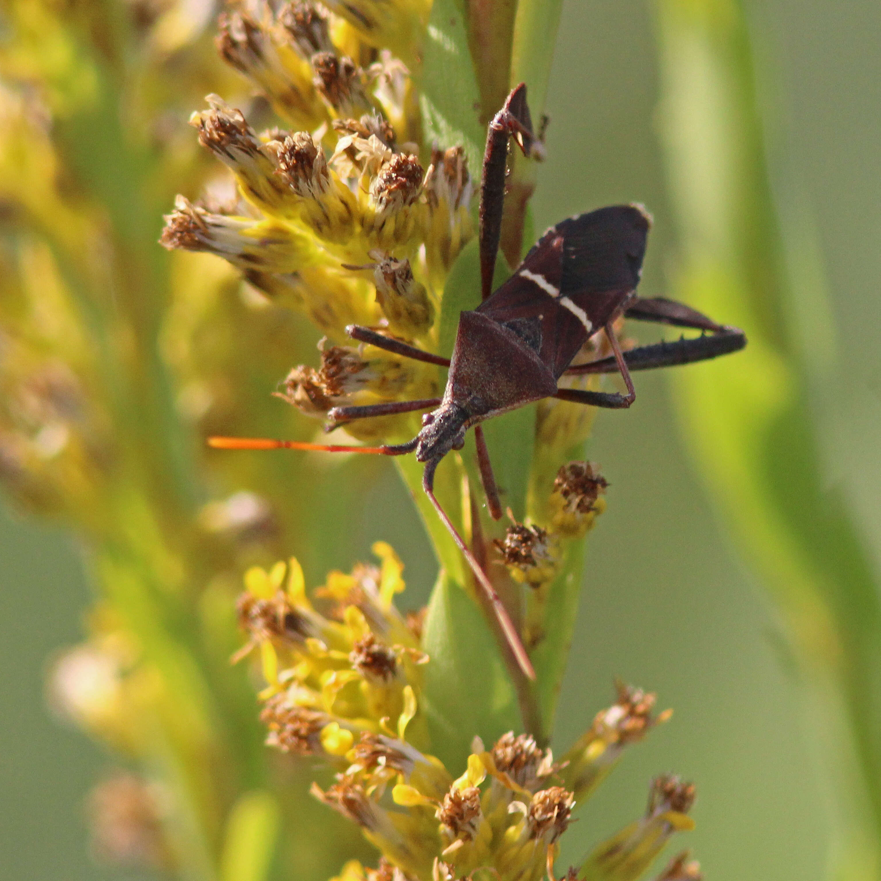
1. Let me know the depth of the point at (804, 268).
approximately 4.7 inches
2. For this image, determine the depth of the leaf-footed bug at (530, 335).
approximately 3.9 inches
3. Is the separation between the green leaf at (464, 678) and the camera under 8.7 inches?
yes
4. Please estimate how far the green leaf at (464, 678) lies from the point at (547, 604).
approximately 0.2 inches
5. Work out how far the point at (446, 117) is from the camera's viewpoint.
approximately 3.6 inches
